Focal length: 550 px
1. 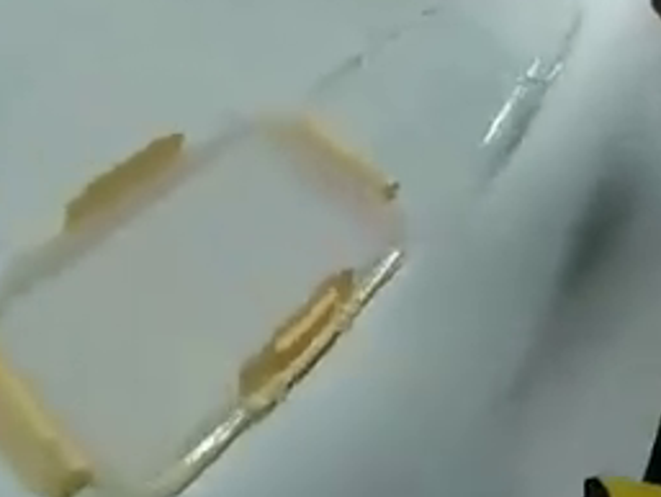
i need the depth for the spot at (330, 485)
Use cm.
roughly 18.6 cm

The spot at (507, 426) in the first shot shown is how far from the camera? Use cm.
roughly 21.4 cm

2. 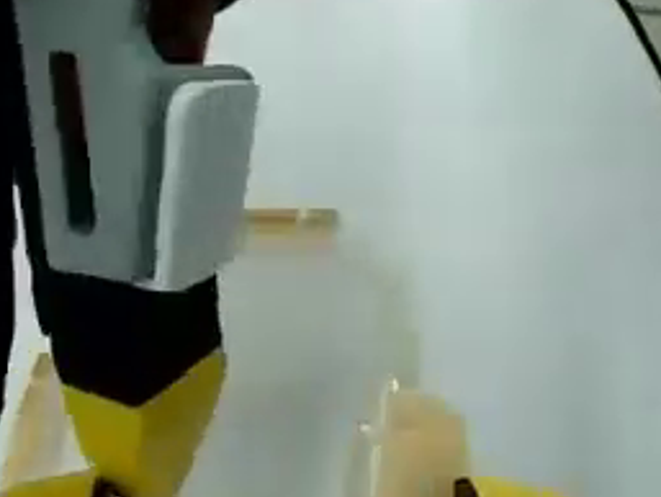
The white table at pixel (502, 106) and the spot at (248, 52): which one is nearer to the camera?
the white table at pixel (502, 106)

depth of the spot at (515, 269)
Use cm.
roughly 23.7 cm

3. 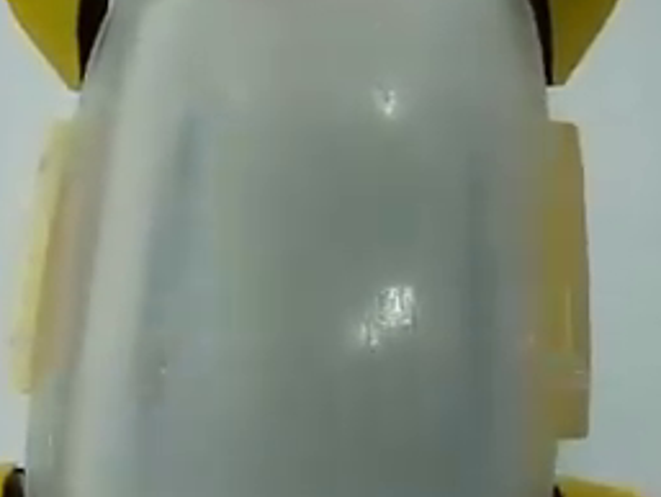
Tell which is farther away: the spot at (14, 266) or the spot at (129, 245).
the spot at (14, 266)

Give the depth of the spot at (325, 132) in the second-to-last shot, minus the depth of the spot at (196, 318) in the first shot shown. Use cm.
9.2 cm

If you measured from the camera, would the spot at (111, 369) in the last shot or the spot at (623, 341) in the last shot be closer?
the spot at (111, 369) in the last shot

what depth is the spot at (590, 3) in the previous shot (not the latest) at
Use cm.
roughly 34.7 cm

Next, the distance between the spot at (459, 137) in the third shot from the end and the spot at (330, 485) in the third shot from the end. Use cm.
roughly 21.1 cm

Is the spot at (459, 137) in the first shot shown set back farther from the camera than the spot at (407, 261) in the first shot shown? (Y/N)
Y

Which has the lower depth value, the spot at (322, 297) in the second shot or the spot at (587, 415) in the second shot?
the spot at (587, 415) in the second shot

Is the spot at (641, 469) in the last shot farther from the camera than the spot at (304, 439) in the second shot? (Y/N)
N

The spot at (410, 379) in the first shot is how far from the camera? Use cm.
roughly 21.7 cm

